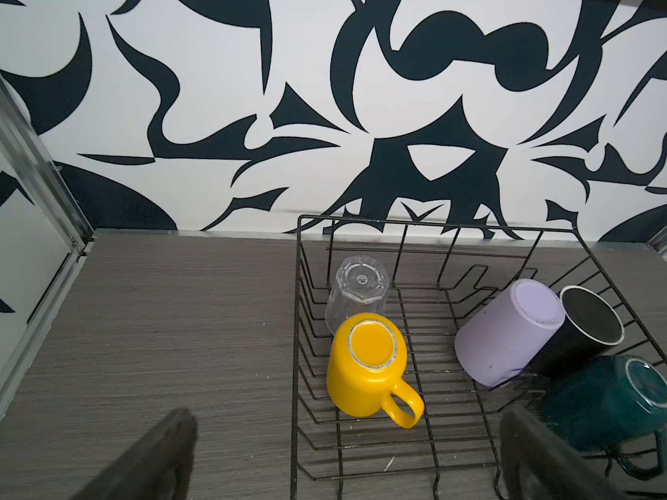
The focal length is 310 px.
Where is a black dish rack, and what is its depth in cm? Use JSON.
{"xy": [415, 484], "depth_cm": 35.3}
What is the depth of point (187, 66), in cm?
38.1
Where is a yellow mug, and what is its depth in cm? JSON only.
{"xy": [368, 358], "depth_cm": 30.9}
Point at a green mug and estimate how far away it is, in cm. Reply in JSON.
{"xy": [610, 403], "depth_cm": 32.6}
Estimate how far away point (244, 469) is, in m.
0.336
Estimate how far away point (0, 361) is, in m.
0.402
